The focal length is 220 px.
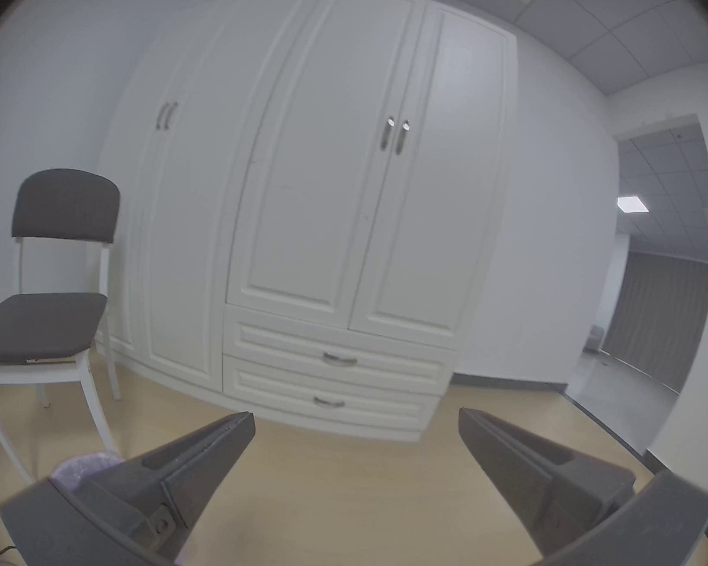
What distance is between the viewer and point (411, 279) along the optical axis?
0.662m

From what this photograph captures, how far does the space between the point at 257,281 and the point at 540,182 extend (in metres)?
1.659

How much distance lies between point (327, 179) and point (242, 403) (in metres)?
0.837

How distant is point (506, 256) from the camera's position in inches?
46.54

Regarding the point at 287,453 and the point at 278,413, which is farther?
the point at 278,413

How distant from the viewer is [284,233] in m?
0.630

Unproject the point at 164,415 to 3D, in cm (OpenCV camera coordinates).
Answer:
(-69.7, 46.8, 57.2)

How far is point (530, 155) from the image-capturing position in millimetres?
1078

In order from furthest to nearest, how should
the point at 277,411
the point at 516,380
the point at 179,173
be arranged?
1. the point at 516,380
2. the point at 277,411
3. the point at 179,173

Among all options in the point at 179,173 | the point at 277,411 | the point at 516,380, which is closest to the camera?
the point at 179,173

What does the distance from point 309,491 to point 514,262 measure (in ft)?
4.942

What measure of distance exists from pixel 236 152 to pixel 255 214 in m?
0.211

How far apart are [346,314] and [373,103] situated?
2.135 feet

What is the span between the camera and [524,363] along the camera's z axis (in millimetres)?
1315

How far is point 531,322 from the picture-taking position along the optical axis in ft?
4.134

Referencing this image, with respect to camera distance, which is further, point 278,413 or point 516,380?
point 516,380

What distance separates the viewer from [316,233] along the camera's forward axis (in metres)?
0.634

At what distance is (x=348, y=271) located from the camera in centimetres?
65.4

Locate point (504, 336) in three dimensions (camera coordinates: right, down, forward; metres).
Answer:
(0.981, 0.332, 1.270)

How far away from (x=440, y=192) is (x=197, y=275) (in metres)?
0.798

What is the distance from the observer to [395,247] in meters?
0.647

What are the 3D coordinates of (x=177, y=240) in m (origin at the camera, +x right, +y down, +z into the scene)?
(-0.576, -0.149, 0.616)
